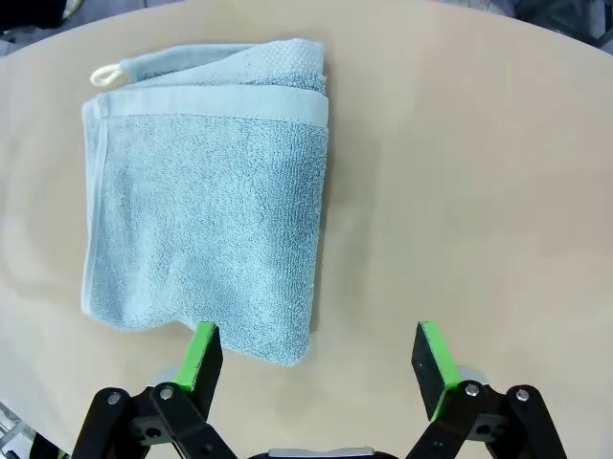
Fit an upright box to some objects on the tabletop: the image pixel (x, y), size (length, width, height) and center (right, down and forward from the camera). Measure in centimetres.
light blue towel: [205, 171]; [20.1, 19.2, 2.7]; [-8.5, -2.0, 21.8] cm

